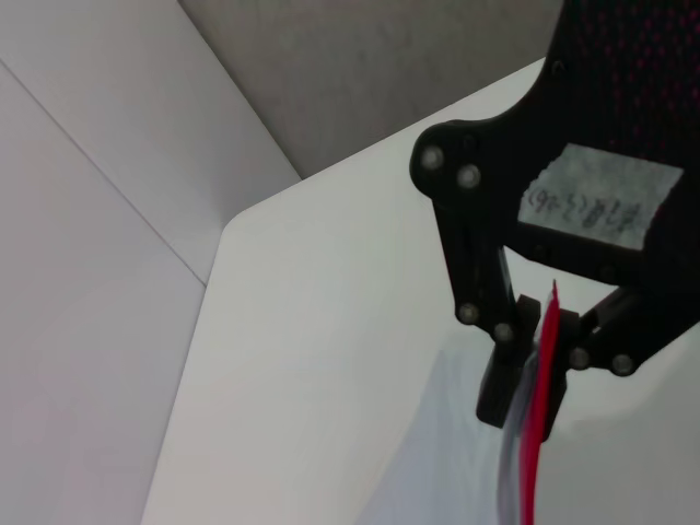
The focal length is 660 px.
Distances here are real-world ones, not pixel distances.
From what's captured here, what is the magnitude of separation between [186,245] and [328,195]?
0.468 feet

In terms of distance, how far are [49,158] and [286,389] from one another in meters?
0.25

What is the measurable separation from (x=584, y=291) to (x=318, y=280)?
8.95 inches

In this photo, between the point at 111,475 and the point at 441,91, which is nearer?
the point at 111,475

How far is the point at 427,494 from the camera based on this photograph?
353 millimetres

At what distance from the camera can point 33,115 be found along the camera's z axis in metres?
0.50

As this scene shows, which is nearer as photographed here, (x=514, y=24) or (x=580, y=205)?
(x=580, y=205)

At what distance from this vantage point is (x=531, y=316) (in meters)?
0.14

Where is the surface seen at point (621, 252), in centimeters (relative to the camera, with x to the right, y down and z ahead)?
(4.7, -0.2, 11.4)

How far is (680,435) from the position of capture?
0.980 ft

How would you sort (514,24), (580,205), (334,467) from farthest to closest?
(514,24), (334,467), (580,205)

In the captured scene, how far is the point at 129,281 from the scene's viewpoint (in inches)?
21.16

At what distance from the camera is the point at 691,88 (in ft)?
0.32

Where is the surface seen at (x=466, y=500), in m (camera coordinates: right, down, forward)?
(0.063, 0.120, 0.341)

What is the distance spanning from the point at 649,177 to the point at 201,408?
1.489ft

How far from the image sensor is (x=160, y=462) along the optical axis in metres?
0.50

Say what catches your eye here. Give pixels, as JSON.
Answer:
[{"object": "zipper", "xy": [533, 464]}]

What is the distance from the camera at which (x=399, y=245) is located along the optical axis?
1.678 feet
